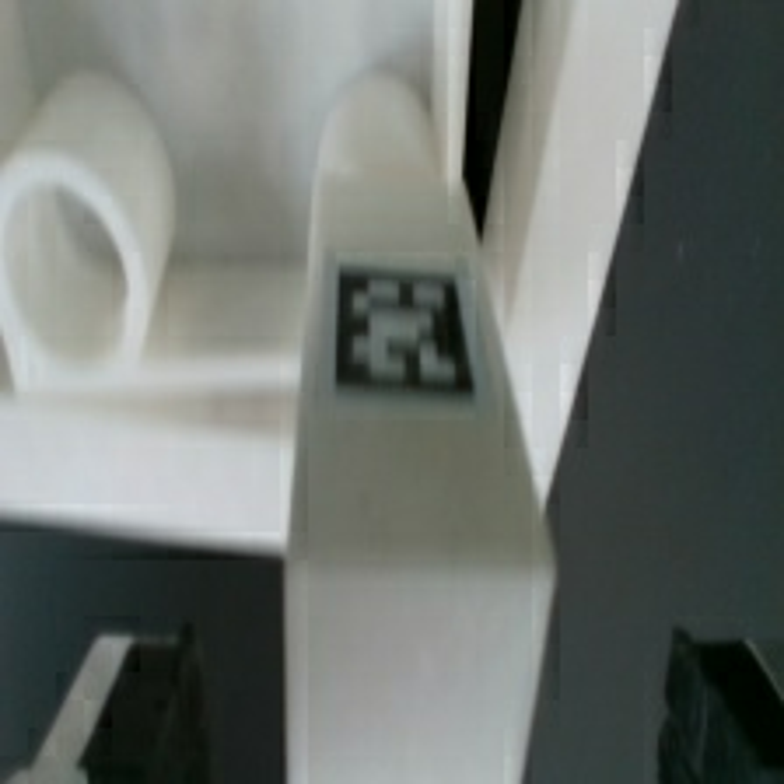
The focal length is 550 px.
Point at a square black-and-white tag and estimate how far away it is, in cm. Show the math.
Location: (404, 330)
Opposite edges: (338, 327), (464, 334)
Apparent size = √((464 − 338)² + (334 − 327)²) = 126 px
Actual size ≈ 1.9 cm
Depth = focal length × actual size ÷ apparent size = 550 × 1.9 ÷ 126 = 8.3 cm
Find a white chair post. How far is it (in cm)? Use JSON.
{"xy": [414, 491], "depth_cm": 6.8}
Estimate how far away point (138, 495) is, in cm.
13.9
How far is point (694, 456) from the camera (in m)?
0.192
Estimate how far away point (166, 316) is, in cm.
13.8
